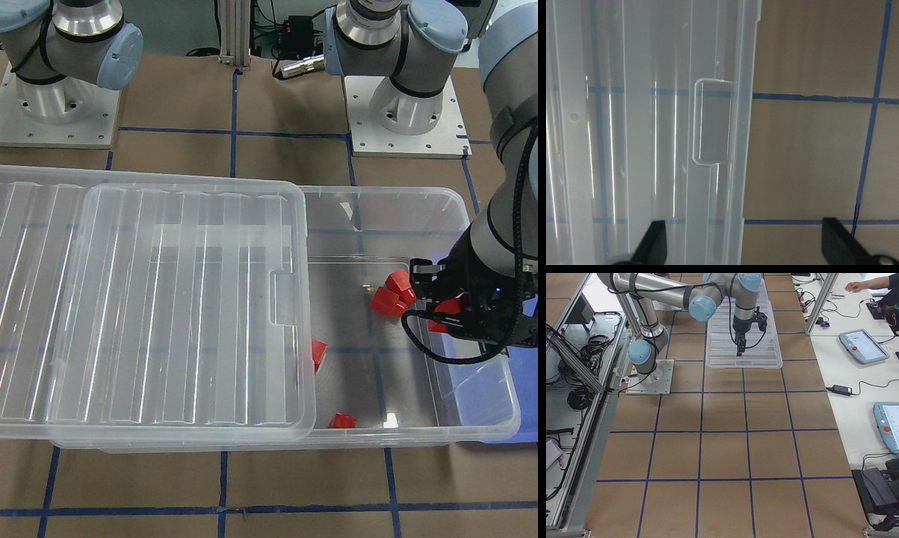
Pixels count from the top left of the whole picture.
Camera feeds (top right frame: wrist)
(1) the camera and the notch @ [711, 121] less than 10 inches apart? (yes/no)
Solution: no
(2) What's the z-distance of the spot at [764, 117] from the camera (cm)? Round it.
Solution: around 45 centimetres
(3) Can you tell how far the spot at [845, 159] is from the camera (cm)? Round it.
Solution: around 47 centimetres
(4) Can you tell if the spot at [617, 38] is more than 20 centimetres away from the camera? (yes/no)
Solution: yes
